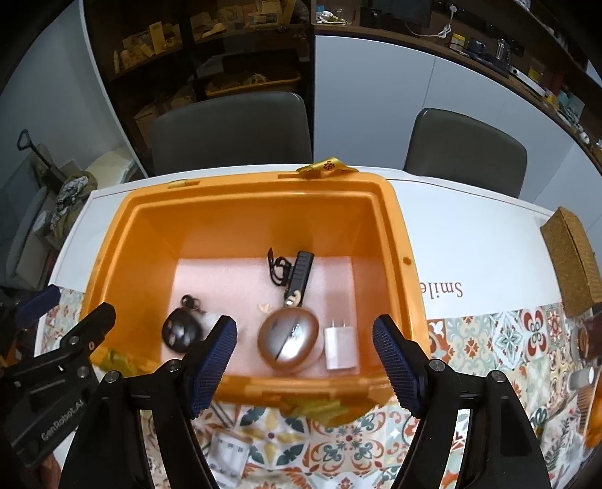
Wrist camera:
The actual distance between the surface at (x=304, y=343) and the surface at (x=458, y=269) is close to twenty-eight centimetres.
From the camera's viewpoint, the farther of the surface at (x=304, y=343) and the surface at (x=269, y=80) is the surface at (x=269, y=80).
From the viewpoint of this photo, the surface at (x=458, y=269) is thirty-two centimetres away.
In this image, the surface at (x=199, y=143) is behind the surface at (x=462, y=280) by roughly thirteen centimetres.
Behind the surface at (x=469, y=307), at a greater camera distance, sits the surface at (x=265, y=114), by thirteen centimetres.
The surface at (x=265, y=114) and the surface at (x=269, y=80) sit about forty-eight centimetres from each other.
